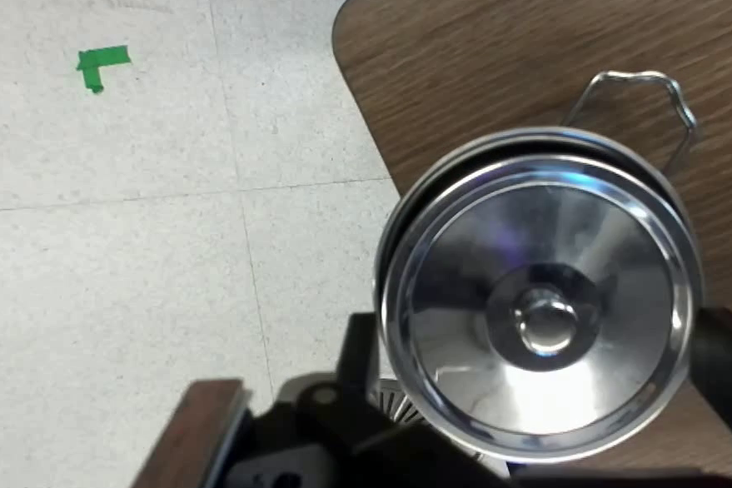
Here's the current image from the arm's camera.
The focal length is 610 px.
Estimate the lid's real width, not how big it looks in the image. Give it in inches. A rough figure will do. approximately 3 inches
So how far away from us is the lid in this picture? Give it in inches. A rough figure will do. approximately 6 inches
